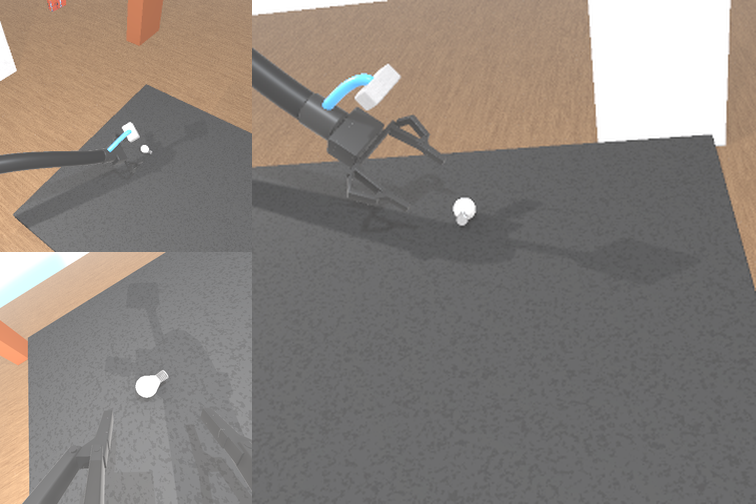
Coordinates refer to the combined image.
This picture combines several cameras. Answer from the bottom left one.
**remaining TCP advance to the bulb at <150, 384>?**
About 4.9 centimeters.

